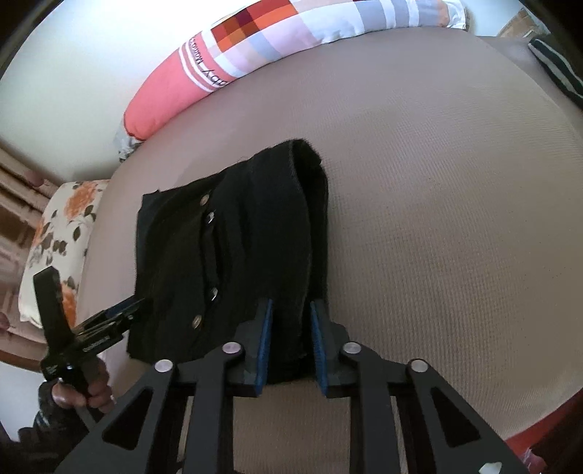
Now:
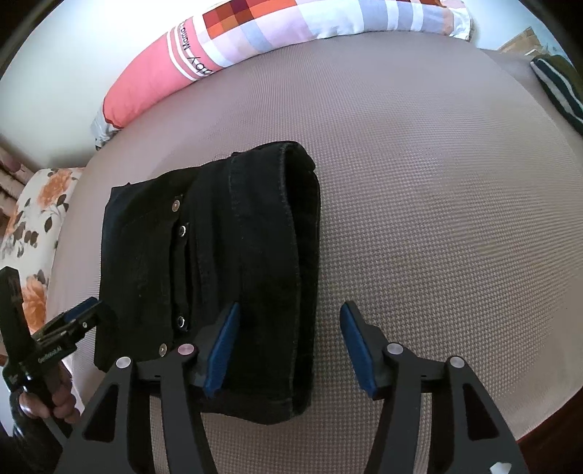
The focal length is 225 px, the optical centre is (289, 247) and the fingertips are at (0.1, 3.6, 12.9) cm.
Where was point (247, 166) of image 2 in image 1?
[264, 161]
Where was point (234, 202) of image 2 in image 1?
[256, 194]
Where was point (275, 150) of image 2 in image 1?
[286, 145]
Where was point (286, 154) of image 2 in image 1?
[294, 148]
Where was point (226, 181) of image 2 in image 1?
[249, 176]
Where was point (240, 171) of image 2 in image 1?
[260, 166]
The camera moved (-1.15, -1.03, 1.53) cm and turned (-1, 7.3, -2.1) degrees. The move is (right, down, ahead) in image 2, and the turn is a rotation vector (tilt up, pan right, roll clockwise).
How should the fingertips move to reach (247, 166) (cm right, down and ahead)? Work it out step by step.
Same point in image 1: (264, 161)
Lens distortion: too large to triangulate
Estimated depth ≈ 13.0 cm
Right of the camera ≈ -2.6 cm
Down from the camera ≈ -5.0 cm
Offset = (right, down, depth) - fingertips = (-2.6, -5.0, 13.0) - (0.1, 3.6, 12.9) = (-2.7, -8.6, 0.1) cm
Between the fingers? no
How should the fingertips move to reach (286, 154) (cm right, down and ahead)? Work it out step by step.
Same point in image 1: (294, 148)
Lens distortion: small
Without the rotation = (294, 148) rotated by (1, -7.3, 2.1) degrees = (269, 143)
Disparity in x = 269 - 286 = -17 px
Pixels from centre = 269 - 289 = -20 px
Depth = (focal length · move right - pixels from centre · move ahead) / disparity = (225 · (-1.15) - (-20) · 1.53) / (-17) = (-258.75 - (-30.6)) / (-17) = -228.15 / (-17) = 13.4 cm
Right of the camera ≈ -0.2 cm
Down from the camera ≈ -5.9 cm
Offset = (right, down, depth) - fingertips = (-0.2, -5.9, 13.4) - (0.1, 3.6, 12.9) = (-0.3, -9.5, 0.5) cm
Between the fingers? no
